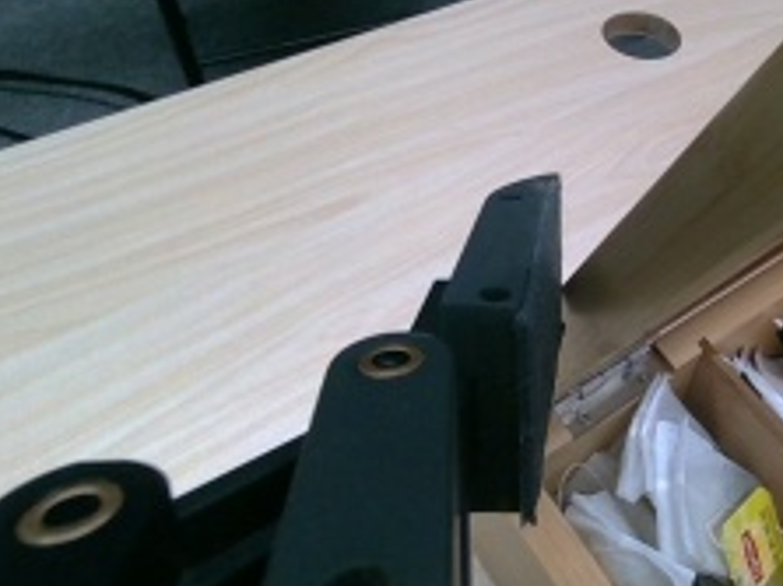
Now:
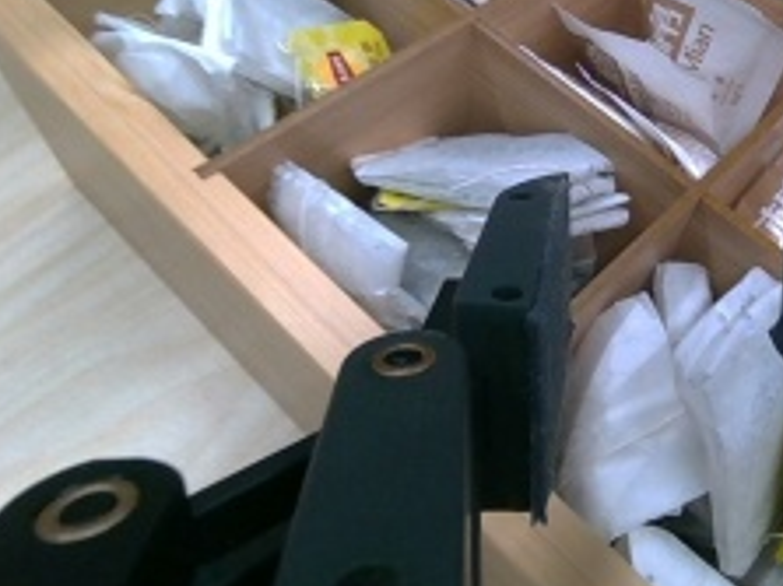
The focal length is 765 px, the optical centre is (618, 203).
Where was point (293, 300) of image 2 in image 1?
out of view
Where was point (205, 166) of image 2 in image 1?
out of view
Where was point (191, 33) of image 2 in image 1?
[647, 522]
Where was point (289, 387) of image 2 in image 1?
out of view
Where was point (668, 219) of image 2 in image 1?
out of view
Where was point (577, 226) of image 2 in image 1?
out of view
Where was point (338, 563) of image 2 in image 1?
on the gripper
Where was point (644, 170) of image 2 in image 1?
out of view
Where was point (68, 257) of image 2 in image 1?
out of view
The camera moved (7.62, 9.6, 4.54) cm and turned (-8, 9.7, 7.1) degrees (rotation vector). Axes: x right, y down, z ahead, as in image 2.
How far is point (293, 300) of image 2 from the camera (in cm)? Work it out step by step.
In image 1: out of view, so can't triangulate
Depth ~ 13.4 cm
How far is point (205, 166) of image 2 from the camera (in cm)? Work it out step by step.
In image 1: out of view, so can't triangulate
Depth ~ 14.6 cm
